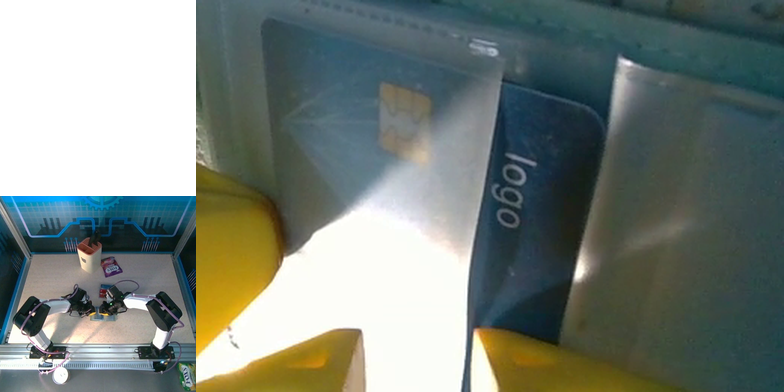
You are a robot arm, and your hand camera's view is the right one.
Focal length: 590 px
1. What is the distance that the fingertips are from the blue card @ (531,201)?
Approx. 3.4 centimetres.
